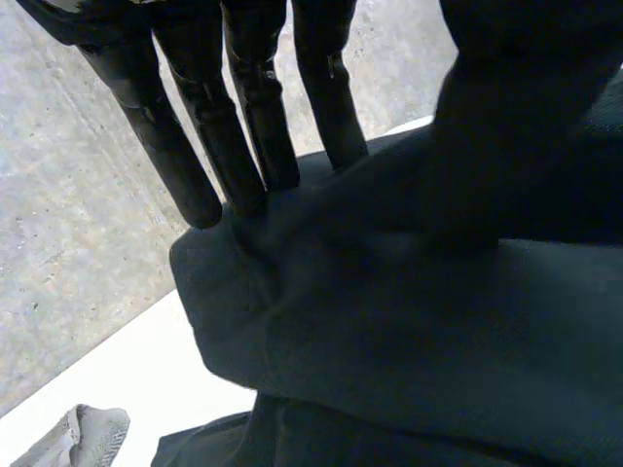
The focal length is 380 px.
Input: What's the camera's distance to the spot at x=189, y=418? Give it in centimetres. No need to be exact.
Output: 31 centimetres.
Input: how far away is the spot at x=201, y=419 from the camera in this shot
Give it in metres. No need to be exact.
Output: 0.30 metres.
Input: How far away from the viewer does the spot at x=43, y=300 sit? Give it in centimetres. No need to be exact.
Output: 53 centimetres.
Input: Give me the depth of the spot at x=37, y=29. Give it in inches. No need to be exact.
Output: 21 inches.
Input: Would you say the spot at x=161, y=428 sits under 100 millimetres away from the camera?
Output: No.
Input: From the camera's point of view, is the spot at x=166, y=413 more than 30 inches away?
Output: No.
